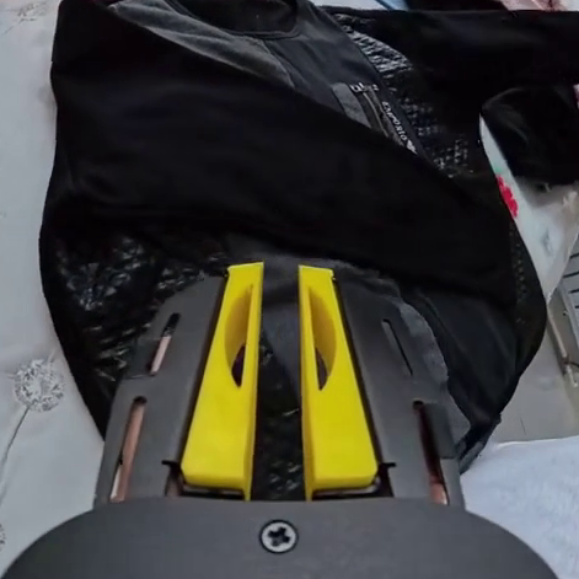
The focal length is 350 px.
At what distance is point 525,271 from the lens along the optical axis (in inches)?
18.03

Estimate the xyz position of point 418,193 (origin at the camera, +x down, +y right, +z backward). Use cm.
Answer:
(-11.0, 15.0, -37.5)

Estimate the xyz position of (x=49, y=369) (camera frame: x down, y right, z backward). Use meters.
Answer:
(0.060, -0.172, -0.211)

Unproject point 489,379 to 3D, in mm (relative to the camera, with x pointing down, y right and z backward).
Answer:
(113, 247, -380)

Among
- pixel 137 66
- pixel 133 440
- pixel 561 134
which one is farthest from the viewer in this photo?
pixel 561 134

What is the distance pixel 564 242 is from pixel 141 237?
0.83 meters

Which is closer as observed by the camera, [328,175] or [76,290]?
[76,290]

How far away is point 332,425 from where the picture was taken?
0.07 m

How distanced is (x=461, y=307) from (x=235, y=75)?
13.95 inches

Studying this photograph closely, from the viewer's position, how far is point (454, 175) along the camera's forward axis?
1.393 feet

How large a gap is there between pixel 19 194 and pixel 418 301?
1.271ft

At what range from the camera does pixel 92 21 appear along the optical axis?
230 millimetres

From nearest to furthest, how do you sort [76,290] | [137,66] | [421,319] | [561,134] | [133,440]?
[133,440]
[76,290]
[137,66]
[421,319]
[561,134]

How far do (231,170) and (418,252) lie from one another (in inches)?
8.43

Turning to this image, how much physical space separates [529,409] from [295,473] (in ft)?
8.14

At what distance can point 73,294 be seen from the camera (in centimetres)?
20.9

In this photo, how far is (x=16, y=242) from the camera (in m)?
0.22

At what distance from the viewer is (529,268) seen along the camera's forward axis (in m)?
0.47

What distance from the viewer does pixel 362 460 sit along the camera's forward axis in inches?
2.62

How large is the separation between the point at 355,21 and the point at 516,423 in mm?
2384

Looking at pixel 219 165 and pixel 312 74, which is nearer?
pixel 219 165

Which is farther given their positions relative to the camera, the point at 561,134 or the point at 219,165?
the point at 561,134

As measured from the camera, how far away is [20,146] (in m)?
0.23
